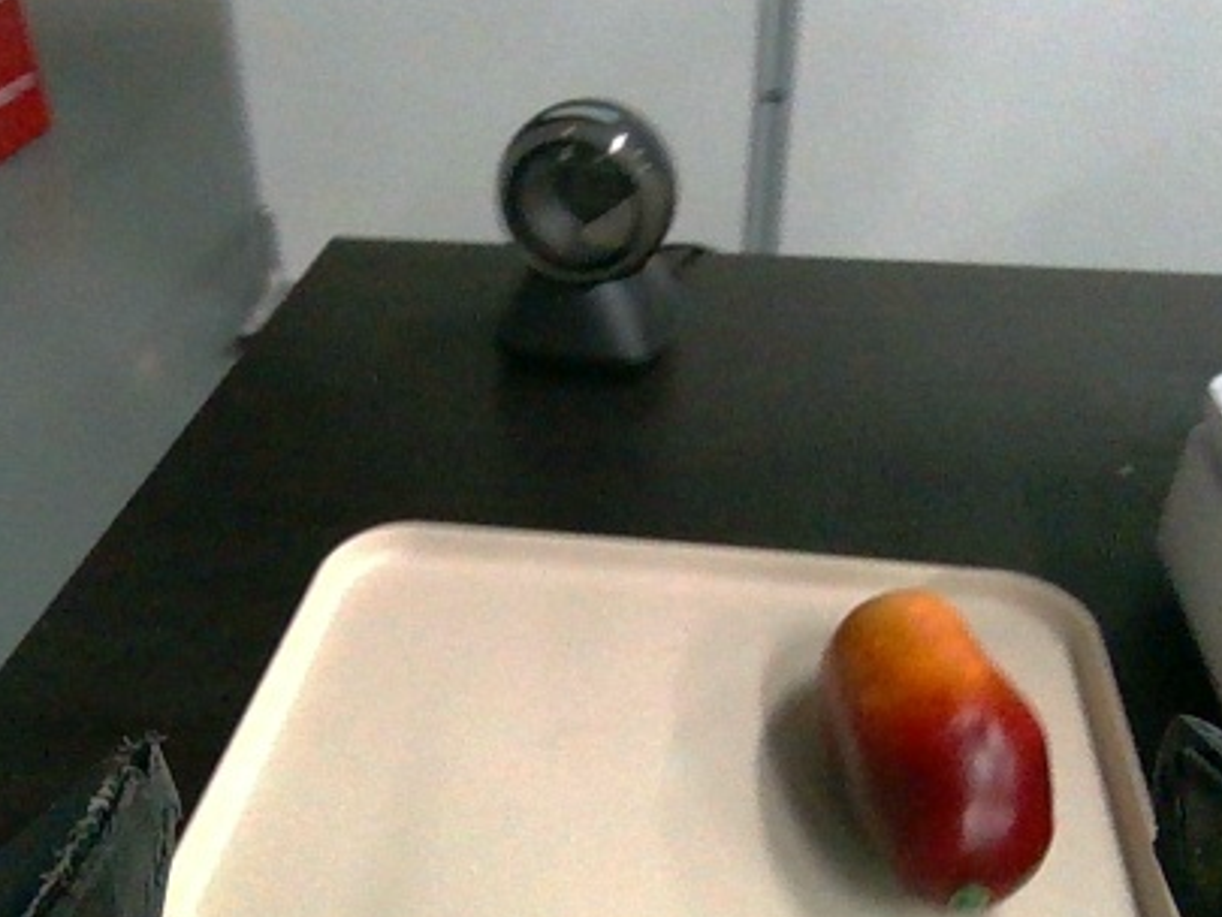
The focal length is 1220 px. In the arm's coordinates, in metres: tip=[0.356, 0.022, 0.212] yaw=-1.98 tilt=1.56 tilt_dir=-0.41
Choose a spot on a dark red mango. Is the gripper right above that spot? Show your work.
Dark red mango: at (942, 740)
Where the gripper would land: below the picture
Error right in the picture ≈ 0.104 m
Error up in the picture ≈ 0.191 m
Picture right, in the arm's axes = (cos(yaw), sin(yaw)) = (cos(-1.98), sin(-1.98)) = (-0.398, -0.917)
Picture up, in the arm's axes = (-sin(yaw), cos(yaw)) = (0.917, -0.398)
Move = error right × picture right + error up × picture up = 0.104 × (-0.398, -0.917) + 0.191 × (0.917, -0.398) = (0.134, -0.171) m
New position = tip + move = (0.356, 0.022) + (0.134, -0.171) = (0.490, -0.149) m
Length of the move = √(0.134² + (-0.171)²) = 0.217 m
Lined up (within 0.02 m)? 0.217 ≥ 0.02, so no
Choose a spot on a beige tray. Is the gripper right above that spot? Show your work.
Beige tray: at (523, 806)
Where the gripper would land: below the picture
Error right in the picture ≈ -0.020 m
Error up in the picture ≈ 0.222 m
Picture right, in the arm's axes = (cos(yaw), sin(yaw)) = (cos(-1.98), sin(-1.98)) = (-0.398, -0.917)
Picture up, in the arm's axes = (-sin(yaw), cos(yaw)) = (0.917, -0.398)
Move = error right × picture right + error up × picture up = -0.020 × (-0.398, -0.917) + 0.222 × (0.917, -0.398) = (0.212, -0.070) m
New position = tip + move = (0.356, 0.022) + (0.212, -0.070) = (0.568, -0.048) m
Length of the move = √(0.212² + (-0.070)²) = 0.223 m
Lined up (within 0.02 m)? 0.223 ≥ 0.02, so no
